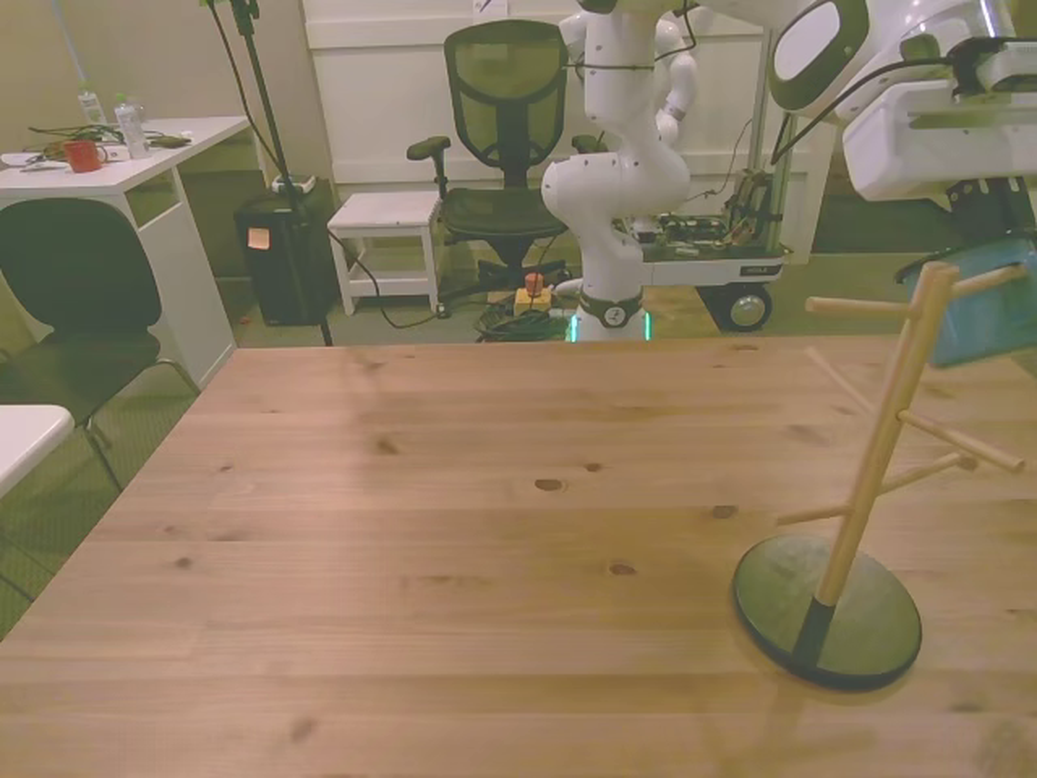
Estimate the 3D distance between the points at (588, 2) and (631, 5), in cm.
5.8
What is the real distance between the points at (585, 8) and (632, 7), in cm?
6.3
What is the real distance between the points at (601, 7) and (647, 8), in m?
0.068
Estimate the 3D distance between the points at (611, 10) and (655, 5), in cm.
6.0
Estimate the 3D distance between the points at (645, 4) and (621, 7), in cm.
3.3
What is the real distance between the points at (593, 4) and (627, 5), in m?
0.048
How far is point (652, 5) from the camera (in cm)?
85.8
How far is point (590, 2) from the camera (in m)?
0.838
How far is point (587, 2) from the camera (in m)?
0.841
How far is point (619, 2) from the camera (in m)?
0.839
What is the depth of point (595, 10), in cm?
85.2
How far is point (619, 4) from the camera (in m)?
0.844
